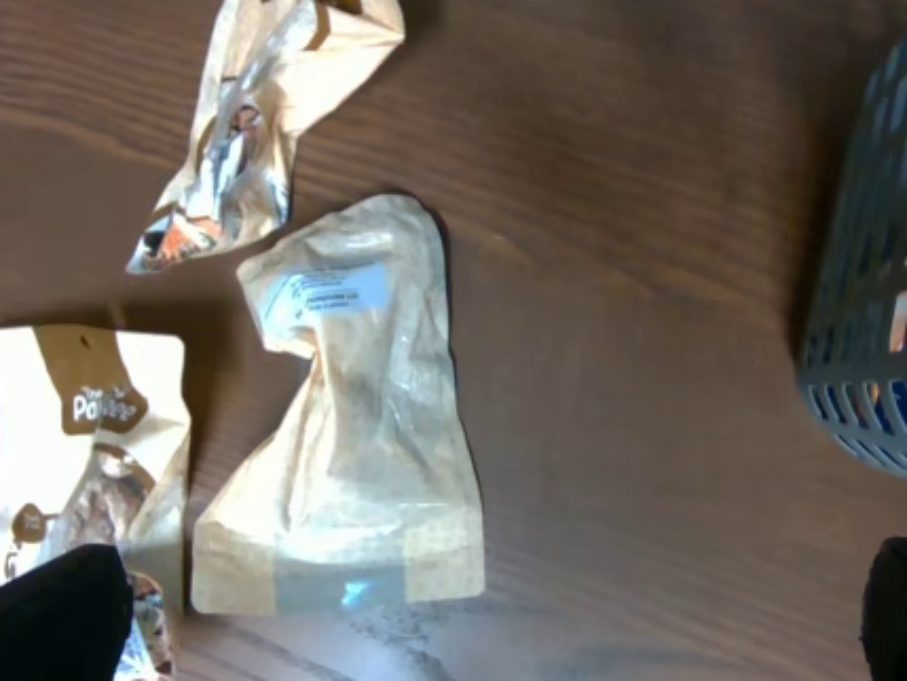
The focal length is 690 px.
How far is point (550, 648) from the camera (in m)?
0.376
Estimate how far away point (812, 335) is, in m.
0.352
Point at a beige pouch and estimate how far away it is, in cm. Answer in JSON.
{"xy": [307, 34], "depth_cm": 35.1}
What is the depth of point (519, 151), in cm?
40.4
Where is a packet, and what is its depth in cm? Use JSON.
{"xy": [339, 525], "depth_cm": 36.0}
